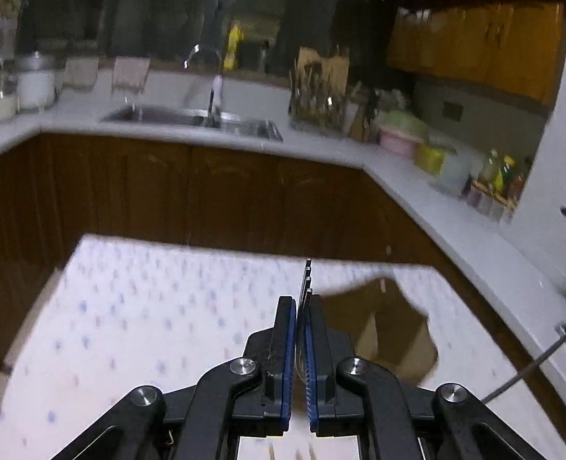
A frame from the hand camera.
Tell me how far into the scene the spot at (51,380) sits, measured from the camera.
0.28 m
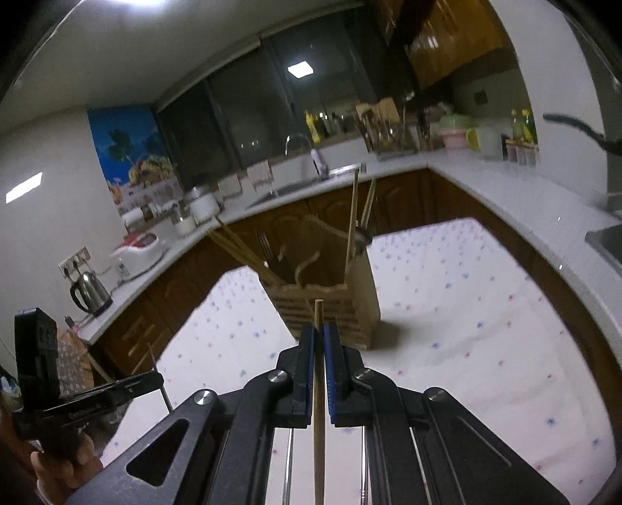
Tell me how far into the scene the spot at (189,227) sits, measured from the camera.
1.60 m
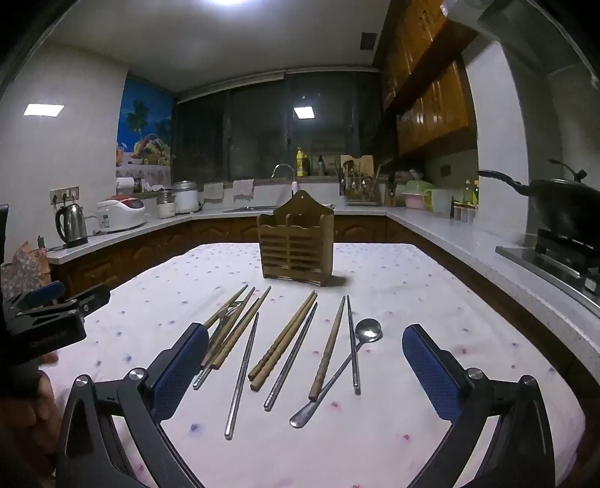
Tell me how far into the scene the spot at (223,157) sits, measured from the camera.
2.16 m
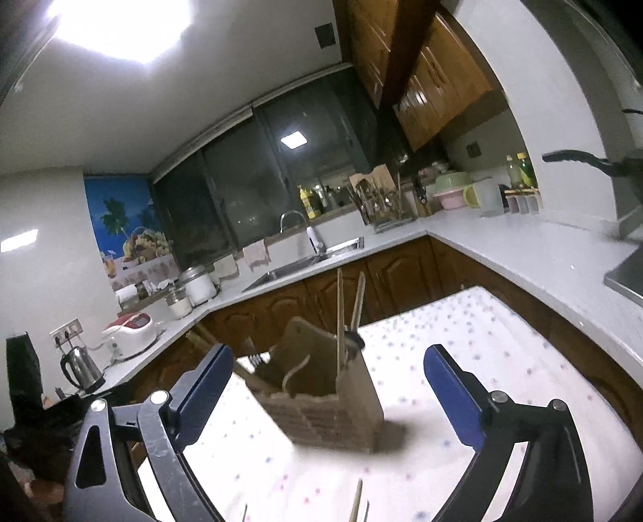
Tell me how far into the scene the spot at (381,344) sits, measured from the camera.
0.50 m
